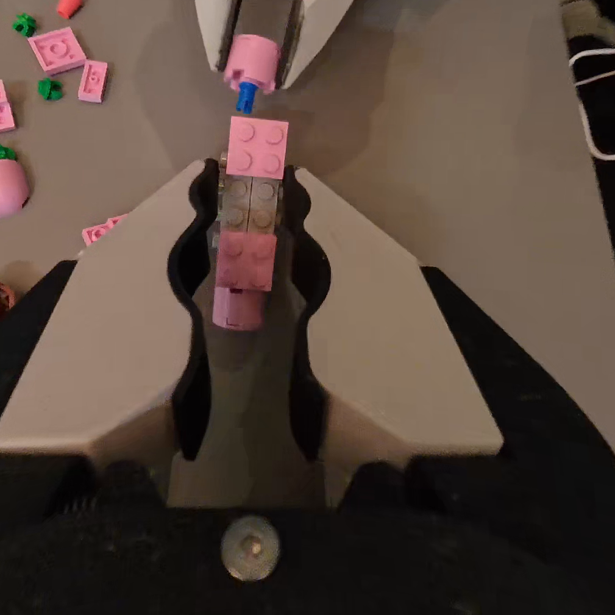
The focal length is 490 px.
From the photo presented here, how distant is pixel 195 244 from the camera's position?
0.10 meters

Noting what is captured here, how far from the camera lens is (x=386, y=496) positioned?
0.07 meters

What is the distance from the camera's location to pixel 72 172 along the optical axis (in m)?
0.16

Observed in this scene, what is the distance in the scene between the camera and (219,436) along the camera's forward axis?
156mm

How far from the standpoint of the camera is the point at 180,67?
0.578ft

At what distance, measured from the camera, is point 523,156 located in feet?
0.70

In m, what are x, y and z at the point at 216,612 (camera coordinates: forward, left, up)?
(0.051, 0.009, -0.027)

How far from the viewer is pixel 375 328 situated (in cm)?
8.4

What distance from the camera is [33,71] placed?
0.16 meters

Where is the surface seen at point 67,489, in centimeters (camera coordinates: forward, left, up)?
(6.2, 2.9, -2.1)

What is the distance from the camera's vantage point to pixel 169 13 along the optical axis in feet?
0.59
